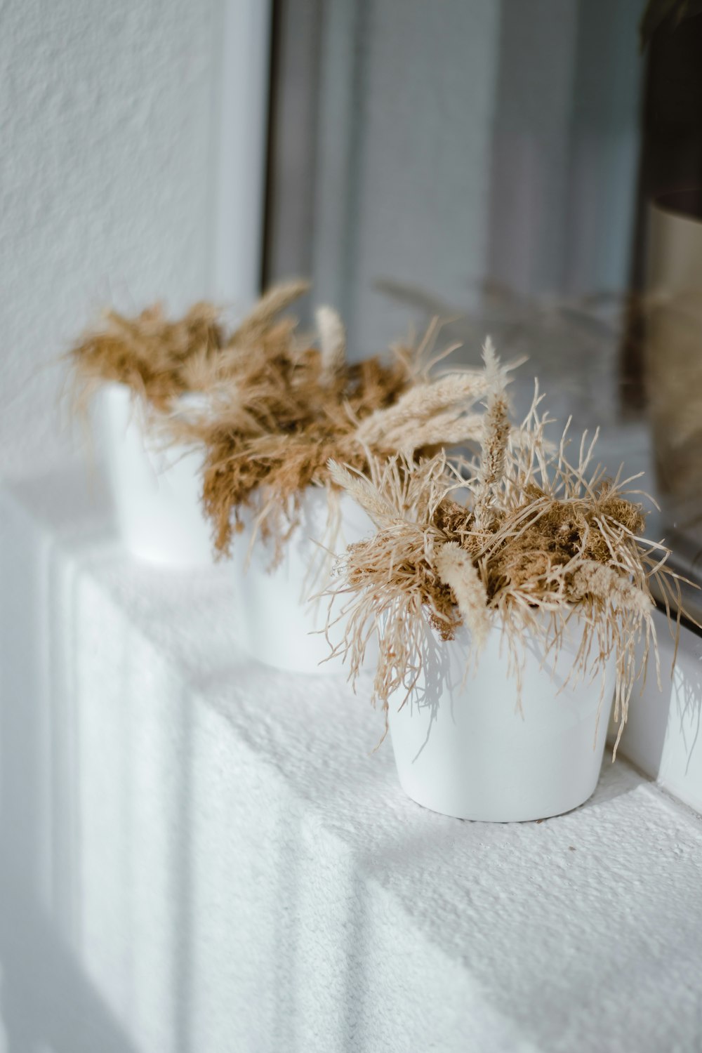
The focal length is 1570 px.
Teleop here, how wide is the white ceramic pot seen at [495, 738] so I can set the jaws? Around 12 cm
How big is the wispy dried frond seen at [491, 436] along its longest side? Around 10 cm
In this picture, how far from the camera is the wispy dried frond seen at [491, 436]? Around 84 cm
